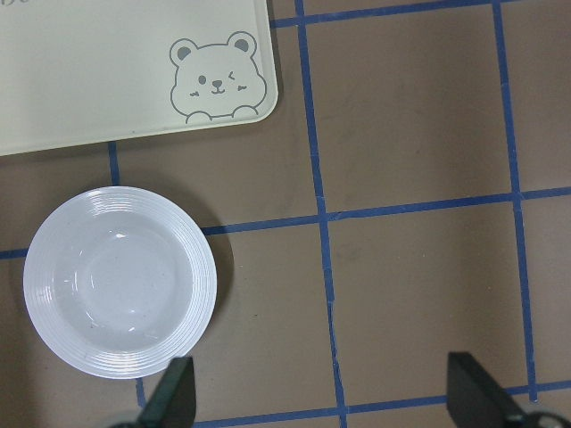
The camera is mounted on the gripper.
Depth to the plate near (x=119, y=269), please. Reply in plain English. The plate near (x=119, y=269) is at a depth of 19.7 inches.
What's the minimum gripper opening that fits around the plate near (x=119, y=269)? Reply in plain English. The width of the plate near (x=119, y=269) is 8.7 inches.
